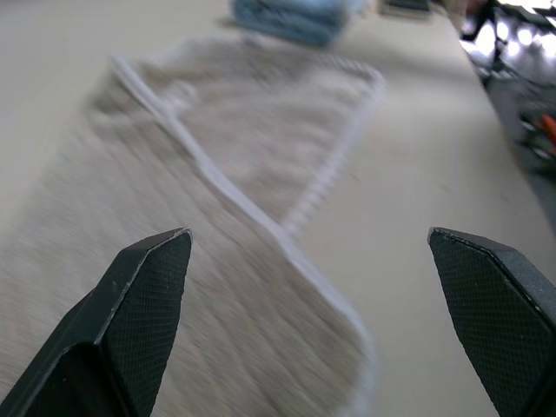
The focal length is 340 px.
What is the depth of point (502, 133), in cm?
27.9
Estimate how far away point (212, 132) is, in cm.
23.8
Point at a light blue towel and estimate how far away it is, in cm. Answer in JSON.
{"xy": [314, 22], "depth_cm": 39.6}
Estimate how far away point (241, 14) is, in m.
0.42
